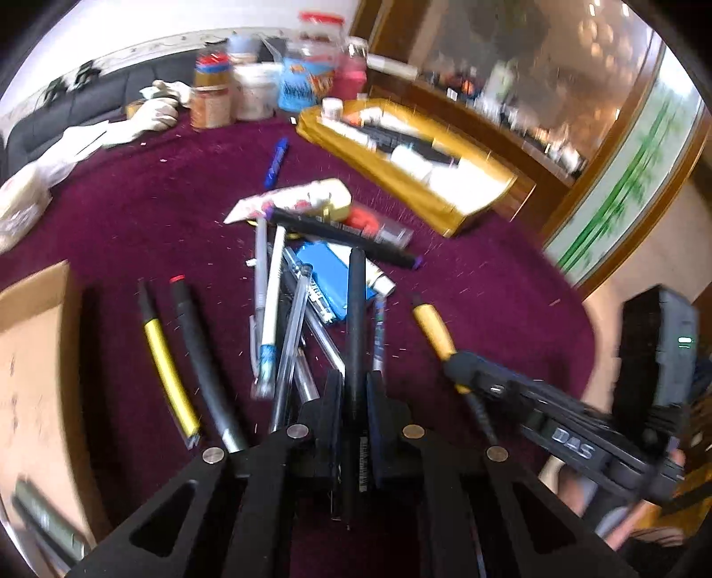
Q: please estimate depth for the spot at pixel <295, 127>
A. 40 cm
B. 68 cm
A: A
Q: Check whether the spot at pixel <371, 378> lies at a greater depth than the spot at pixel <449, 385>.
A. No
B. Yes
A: A
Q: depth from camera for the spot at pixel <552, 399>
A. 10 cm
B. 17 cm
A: A
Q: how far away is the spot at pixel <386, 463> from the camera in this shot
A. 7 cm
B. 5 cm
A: A
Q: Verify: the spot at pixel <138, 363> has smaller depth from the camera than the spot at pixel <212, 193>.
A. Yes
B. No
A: A
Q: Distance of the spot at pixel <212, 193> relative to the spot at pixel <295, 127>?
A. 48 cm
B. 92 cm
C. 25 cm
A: C
